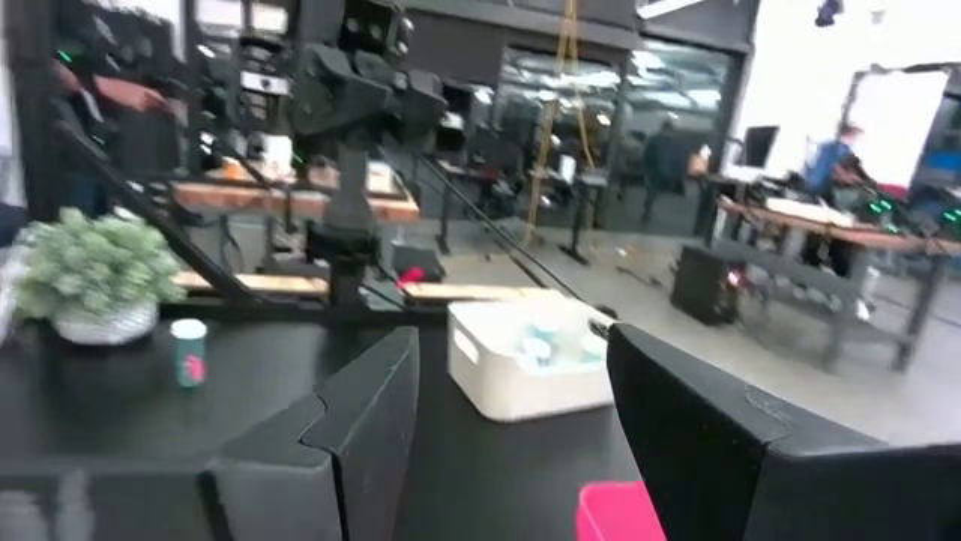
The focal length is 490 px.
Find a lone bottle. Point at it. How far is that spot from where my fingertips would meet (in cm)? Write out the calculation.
Where the fingertips would meet: at (525, 349), depth ≈ 10.9 cm
Lone bottle: at (189, 350), depth ≈ 49.2 cm
Ahead = object depth − fingertip depth = 49.2 − 10.9 = 38.3 cm
Right of the fingertips ≈ -30.4 cm
Down from the fingertips ≈ 6.7 cm
Total distance = √(ahead² + right² + down²) = √(38.3² + (-30.4)² + 6.7²) = 49.4 cm
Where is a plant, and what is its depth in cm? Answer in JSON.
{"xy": [92, 269], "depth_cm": 50.2}
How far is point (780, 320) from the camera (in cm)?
380.1
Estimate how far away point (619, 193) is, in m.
5.049
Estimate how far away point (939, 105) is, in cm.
318.2
